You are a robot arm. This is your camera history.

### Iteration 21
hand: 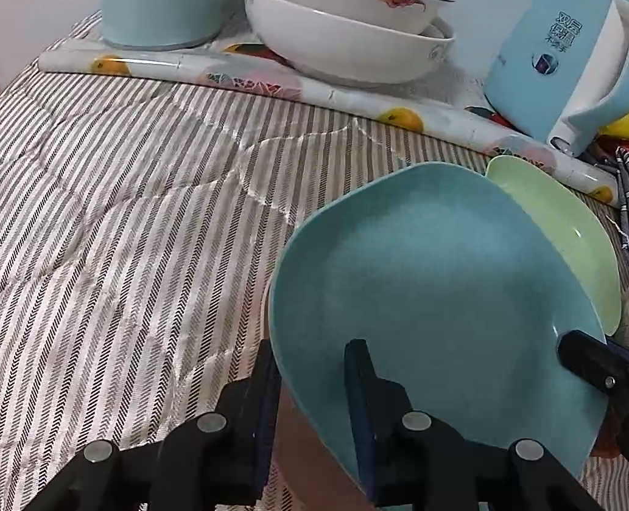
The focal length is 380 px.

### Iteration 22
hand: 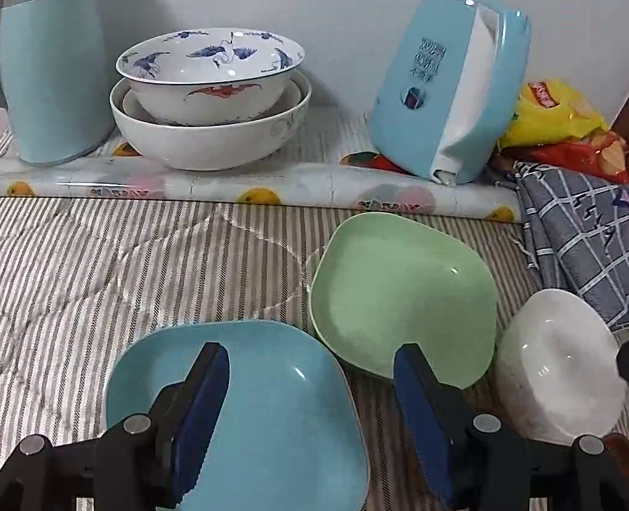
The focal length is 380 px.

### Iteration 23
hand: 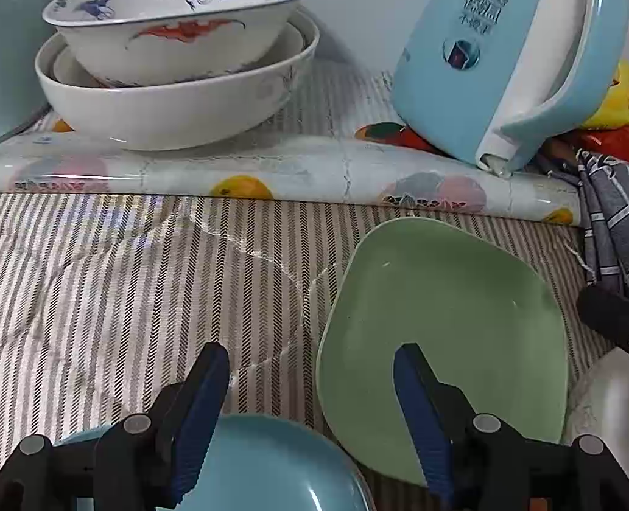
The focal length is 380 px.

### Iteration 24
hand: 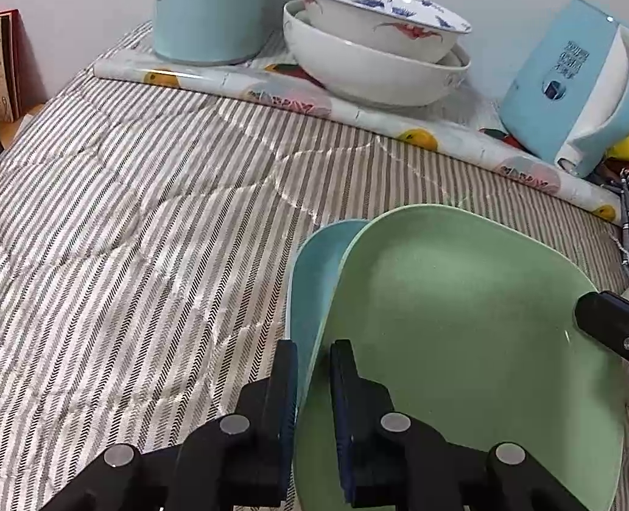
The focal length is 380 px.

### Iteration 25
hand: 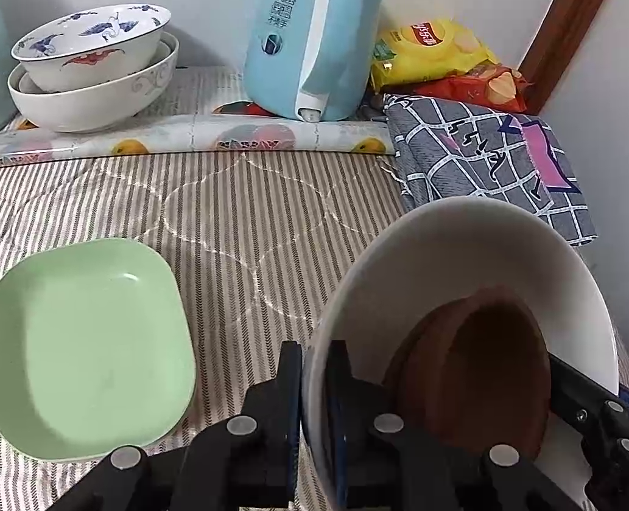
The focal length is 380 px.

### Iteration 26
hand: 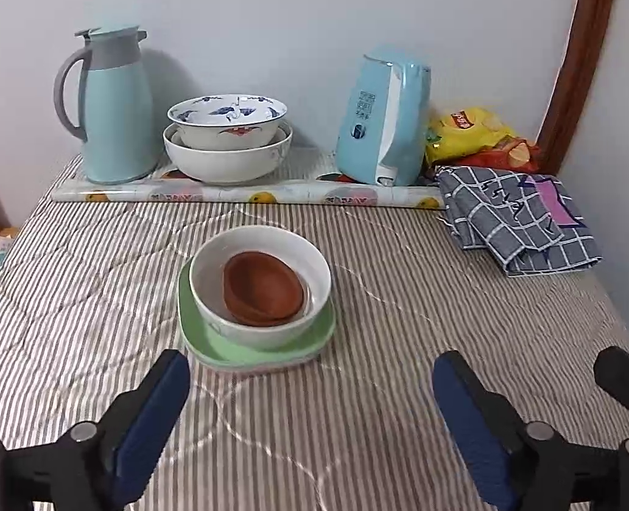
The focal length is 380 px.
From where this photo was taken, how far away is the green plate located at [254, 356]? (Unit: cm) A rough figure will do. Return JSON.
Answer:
{"estimate_cm": 32}
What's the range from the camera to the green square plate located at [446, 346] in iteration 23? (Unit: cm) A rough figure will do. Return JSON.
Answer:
{"estimate_cm": 20}
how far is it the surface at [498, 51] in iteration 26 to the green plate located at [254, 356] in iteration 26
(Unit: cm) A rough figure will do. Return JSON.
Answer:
{"estimate_cm": 69}
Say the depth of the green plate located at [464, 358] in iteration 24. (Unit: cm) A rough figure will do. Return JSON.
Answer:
{"estimate_cm": 16}
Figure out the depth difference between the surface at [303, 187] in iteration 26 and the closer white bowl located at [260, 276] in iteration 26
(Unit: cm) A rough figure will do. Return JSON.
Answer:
{"estimate_cm": 18}
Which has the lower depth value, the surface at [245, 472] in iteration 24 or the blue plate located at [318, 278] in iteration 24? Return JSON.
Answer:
{"estimate": "surface at [245, 472] in iteration 24"}
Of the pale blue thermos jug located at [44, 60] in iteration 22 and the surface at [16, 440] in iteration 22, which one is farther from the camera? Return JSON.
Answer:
{"estimate": "pale blue thermos jug located at [44, 60] in iteration 22"}
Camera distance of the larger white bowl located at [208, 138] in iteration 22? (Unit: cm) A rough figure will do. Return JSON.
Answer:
{"estimate_cm": 27}
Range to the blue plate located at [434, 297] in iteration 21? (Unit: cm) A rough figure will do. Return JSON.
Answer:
{"estimate_cm": 16}
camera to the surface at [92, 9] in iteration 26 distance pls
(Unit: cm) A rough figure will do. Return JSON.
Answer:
{"estimate_cm": 44}
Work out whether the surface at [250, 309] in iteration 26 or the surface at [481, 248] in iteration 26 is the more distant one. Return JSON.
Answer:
{"estimate": "surface at [481, 248] in iteration 26"}
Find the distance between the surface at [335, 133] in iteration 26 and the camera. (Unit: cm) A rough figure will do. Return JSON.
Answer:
{"estimate_cm": 67}
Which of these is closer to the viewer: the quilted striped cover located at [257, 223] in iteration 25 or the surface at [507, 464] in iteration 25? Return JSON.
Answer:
{"estimate": "surface at [507, 464] in iteration 25"}
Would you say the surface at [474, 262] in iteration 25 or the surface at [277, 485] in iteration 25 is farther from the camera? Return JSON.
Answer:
{"estimate": "surface at [474, 262] in iteration 25"}
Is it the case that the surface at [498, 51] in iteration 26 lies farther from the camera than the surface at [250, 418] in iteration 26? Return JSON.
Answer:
{"estimate": true}
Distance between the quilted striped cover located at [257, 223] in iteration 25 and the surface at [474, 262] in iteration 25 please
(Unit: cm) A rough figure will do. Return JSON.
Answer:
{"estimate_cm": 22}
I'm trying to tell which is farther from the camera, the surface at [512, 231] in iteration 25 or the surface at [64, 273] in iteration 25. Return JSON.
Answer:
{"estimate": "surface at [64, 273] in iteration 25"}
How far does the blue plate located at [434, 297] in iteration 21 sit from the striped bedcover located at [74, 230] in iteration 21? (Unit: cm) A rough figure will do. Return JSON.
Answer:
{"estimate_cm": 20}
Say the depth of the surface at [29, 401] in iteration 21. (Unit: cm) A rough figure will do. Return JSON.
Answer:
{"estimate_cm": 13}
